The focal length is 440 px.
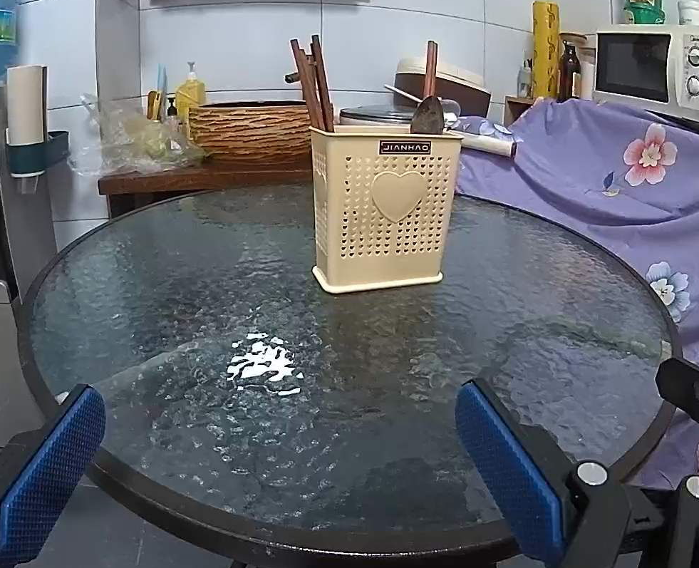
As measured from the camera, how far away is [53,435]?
74 millimetres

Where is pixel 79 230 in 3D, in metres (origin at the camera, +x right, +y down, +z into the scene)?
(-0.698, -0.134, 0.979)

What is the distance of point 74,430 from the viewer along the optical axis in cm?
8.2

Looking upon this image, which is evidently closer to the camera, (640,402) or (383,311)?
(640,402)

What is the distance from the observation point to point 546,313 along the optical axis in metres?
0.424

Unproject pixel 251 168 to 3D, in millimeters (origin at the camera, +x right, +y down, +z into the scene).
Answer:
(-225, -268, 974)

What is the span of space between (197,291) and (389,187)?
0.710ft

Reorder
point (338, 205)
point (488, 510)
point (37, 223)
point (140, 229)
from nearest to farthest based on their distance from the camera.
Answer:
point (488, 510)
point (338, 205)
point (140, 229)
point (37, 223)

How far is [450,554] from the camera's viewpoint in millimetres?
185

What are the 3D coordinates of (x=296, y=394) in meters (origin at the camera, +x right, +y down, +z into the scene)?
(-0.036, 0.078, 0.300)

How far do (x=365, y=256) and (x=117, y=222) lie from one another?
0.413 meters

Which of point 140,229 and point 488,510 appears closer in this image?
point 488,510

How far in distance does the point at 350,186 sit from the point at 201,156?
75.6 cm

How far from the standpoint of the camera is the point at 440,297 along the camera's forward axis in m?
0.446

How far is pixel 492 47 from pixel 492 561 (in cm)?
161.1

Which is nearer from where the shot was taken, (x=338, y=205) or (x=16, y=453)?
(x=16, y=453)

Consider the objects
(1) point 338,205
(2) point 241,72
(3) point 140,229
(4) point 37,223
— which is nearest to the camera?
(1) point 338,205

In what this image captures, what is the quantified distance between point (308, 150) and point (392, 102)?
0.512 metres

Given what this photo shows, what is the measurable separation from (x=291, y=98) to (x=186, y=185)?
573mm

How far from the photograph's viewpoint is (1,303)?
729 mm

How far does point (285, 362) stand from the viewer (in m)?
0.331

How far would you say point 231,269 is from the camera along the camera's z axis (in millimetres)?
478

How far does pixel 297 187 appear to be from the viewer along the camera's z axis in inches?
33.27
